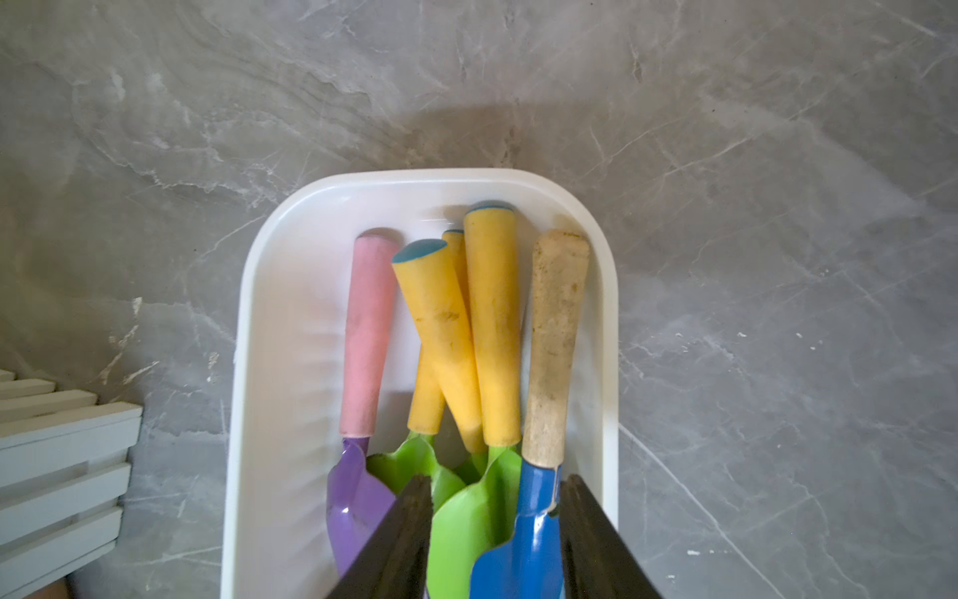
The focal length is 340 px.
Operator: The pale wooden handle at x=560, y=254: still ahead of the fingertips after they advance 14 cm in the direction they face?
Robot: No
Operator: Relative to the gripper, how far over to the left or right is the pale wooden handle at x=560, y=254?
Robot: Right: 2.7 cm
Operator: To get the pale wooden handle at x=560, y=254 straight ahead of the gripper, up or down in its camera view?
Robot: Up
